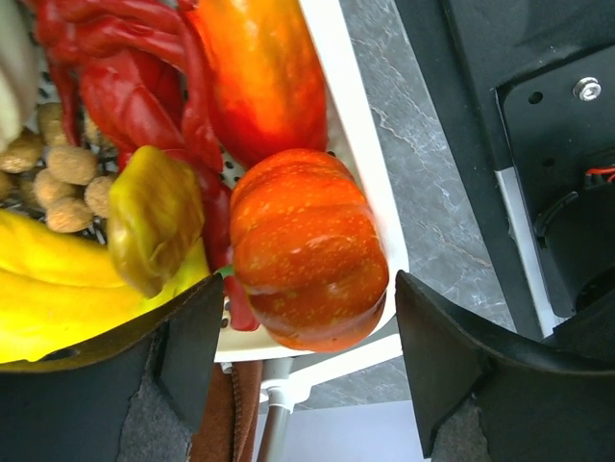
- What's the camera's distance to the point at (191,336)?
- ~10.7 cm
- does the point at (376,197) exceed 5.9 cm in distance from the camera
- Yes
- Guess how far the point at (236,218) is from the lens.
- ~13.7 cm
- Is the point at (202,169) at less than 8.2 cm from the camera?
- No
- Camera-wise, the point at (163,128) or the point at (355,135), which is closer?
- The point at (355,135)
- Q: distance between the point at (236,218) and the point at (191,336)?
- ~4.6 cm
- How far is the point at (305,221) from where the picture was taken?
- ~12.5 cm
